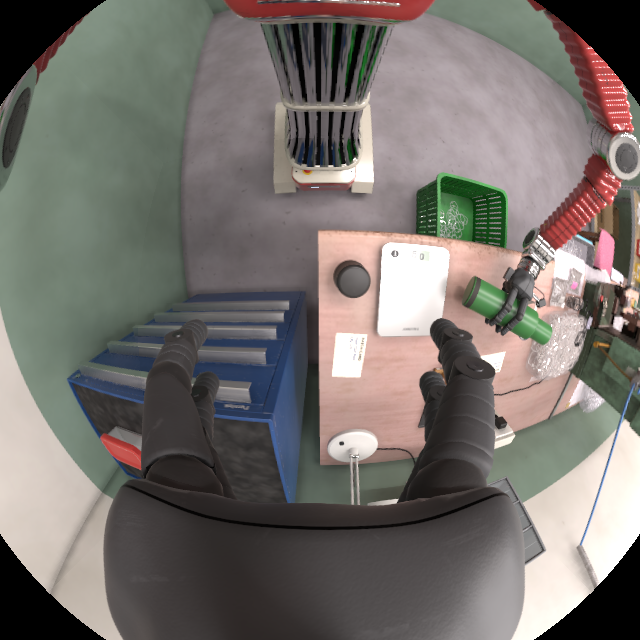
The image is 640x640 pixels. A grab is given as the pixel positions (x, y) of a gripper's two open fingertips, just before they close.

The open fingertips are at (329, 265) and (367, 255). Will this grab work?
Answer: No

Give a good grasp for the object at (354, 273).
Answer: [[333, 290], [368, 265]]

